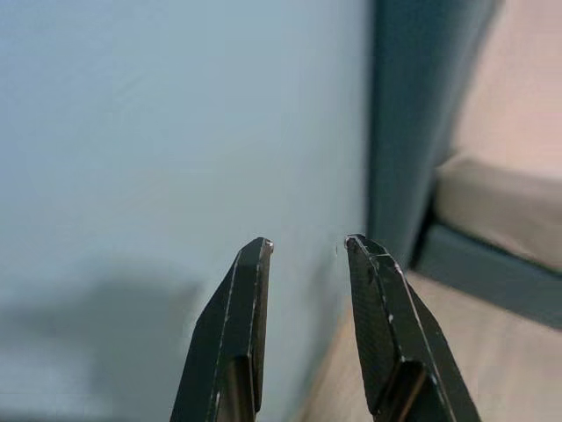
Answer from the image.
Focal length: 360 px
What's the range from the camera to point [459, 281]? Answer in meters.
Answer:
About 0.809 m
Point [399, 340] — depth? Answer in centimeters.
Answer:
About 6.9 cm
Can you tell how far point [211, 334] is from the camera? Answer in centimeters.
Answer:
About 7.2 cm
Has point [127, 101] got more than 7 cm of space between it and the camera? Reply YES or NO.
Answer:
YES
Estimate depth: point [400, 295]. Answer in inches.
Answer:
About 3.1 in
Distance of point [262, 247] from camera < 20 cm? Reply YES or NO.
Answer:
YES
